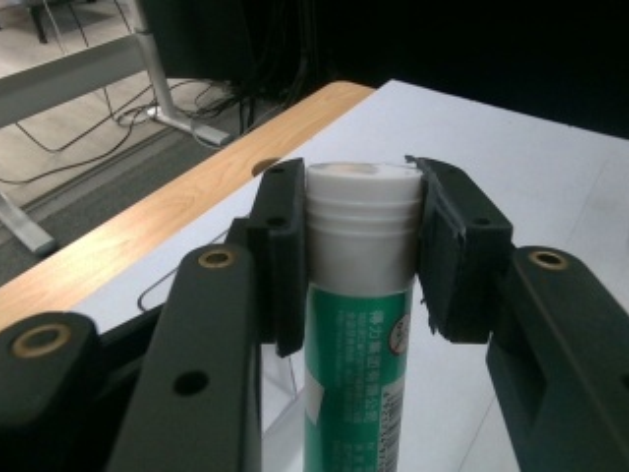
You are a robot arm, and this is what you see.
Q: In terms of distance from the camera, does the green-and-white plastic tube near (x=356, y=333) exceed the surface at (x=22, y=164)? (yes/no)
A: no
Q: How far away does the surface at (x=331, y=20) sit from the point where this was shot? Use a full sentence.
A: The distance between the lens and the surface at (x=331, y=20) is 1.428m.
Q: Compute the depth of the surface at (x=179, y=329) in camera coordinates. Use a full sentence.
A: Along the camera's viewing axis, the surface at (x=179, y=329) is 0.063m out.
Q: I'd like to know the distance between the green-and-white plastic tube near (x=356, y=333) and the surface at (x=179, y=329). Use a full sentence.
A: Taking depth into account, the green-and-white plastic tube near (x=356, y=333) and the surface at (x=179, y=329) are 0.050m apart.
Q: What's the camera's distance to the surface at (x=171, y=276)? Use a full sentence.
A: The surface at (x=171, y=276) lies at roughly 0.369m from the camera.
Q: Verify: the surface at (x=77, y=32) has smaller depth from the camera than the surface at (x=6, y=386). (yes/no)
A: no
Q: Say the depth of the surface at (x=376, y=280). Use a full sentence.
A: The distance between the lens and the surface at (x=376, y=280) is 0.099m.
